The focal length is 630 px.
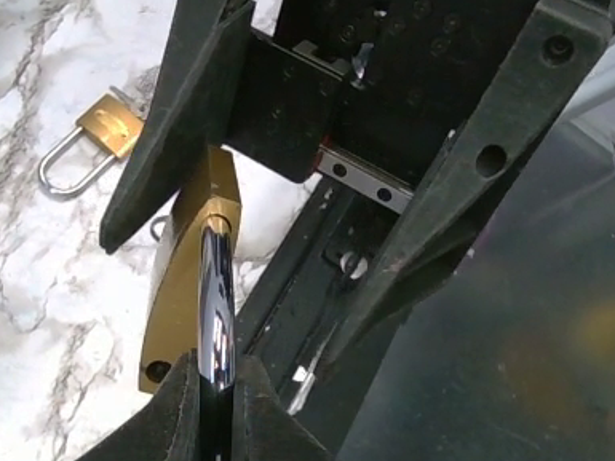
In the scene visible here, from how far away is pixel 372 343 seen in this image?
642 millimetres

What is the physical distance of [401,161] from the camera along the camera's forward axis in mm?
240

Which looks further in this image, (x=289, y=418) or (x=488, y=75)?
(x=488, y=75)

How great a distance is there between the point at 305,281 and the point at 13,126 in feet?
1.057

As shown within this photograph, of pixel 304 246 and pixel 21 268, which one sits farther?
pixel 304 246

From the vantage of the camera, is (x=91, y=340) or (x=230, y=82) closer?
(x=230, y=82)

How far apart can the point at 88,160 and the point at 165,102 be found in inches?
17.12

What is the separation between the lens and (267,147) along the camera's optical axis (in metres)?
0.251

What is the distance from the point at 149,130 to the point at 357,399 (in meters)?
0.473

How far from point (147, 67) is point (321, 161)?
0.464 m

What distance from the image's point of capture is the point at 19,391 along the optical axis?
1.664ft

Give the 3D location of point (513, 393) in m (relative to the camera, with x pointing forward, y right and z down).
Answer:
(0.685, 0.223, 0.177)

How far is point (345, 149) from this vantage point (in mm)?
248

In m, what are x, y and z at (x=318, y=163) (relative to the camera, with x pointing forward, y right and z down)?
(0.250, 0.004, -0.026)

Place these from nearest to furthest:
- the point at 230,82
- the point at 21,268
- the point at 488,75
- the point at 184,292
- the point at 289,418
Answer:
the point at 289,418 → the point at 184,292 → the point at 488,75 → the point at 230,82 → the point at 21,268

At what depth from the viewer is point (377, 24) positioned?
0.731 ft

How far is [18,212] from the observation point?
1.830ft

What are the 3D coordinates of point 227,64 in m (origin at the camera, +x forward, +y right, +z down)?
(0.218, -0.028, -0.056)

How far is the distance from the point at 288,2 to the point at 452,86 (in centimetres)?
6.7

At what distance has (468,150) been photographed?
0.187 meters

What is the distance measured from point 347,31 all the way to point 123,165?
16.93 inches

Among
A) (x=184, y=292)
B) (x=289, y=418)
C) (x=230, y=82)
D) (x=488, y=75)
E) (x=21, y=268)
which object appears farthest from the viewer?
(x=21, y=268)

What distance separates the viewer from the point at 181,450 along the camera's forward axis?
8.5 centimetres
